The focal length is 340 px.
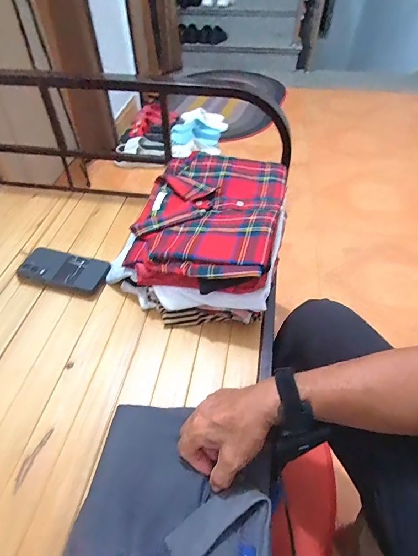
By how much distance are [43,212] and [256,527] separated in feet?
2.385

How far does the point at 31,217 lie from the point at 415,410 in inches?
31.32

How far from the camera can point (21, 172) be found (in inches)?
45.95

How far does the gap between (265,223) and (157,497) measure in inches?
15.43

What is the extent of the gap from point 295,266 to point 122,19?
1.466 meters

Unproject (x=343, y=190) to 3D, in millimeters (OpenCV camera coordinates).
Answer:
(567, -370, 1429)

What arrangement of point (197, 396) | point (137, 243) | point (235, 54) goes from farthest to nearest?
point (235, 54) > point (137, 243) > point (197, 396)

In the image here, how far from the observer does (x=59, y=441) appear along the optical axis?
0.462 meters

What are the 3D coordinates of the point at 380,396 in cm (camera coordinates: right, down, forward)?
(17.5, 12.2, 34.8)

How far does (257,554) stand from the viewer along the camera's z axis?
1.167 ft

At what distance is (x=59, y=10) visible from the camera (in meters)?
1.139

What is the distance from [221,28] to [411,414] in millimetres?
2758

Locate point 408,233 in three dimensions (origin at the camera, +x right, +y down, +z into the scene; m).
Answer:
(0.736, -0.164, 1.252)

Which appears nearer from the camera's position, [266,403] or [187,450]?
[266,403]

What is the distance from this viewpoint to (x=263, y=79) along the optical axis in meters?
2.325

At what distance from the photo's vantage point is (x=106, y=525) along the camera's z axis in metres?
0.375

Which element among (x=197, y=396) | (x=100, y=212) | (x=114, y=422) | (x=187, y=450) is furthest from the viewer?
(x=100, y=212)

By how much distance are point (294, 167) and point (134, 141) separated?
2.504ft

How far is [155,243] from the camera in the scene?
56.0cm

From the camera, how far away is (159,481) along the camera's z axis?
41.1 cm

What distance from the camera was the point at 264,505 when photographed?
37.5 cm

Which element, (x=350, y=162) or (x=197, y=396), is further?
(x=350, y=162)

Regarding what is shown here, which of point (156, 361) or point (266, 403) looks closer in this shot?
point (266, 403)
